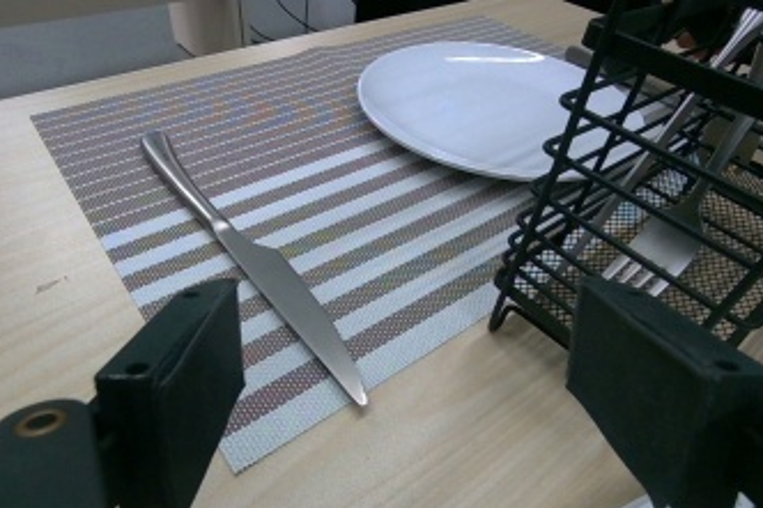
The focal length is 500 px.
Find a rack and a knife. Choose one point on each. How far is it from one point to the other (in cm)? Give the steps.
Rack: at (761, 267), depth ~ 12.5 cm
Knife: at (274, 276), depth ~ 23.5 cm
Offset across the image ~ 14.4 cm
Depth offset = 23.5 - 12.5 = 11.0 cm
Straight-line distance = sqrt(offset across the image**2 + depth offset**2) = sqrt(14.4**2 + 11.0**2) = 18.1 cm
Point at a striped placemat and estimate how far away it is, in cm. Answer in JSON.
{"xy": [389, 224], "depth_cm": 27.7}
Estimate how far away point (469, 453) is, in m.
0.187
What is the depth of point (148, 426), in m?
0.066
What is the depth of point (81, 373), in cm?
20.0
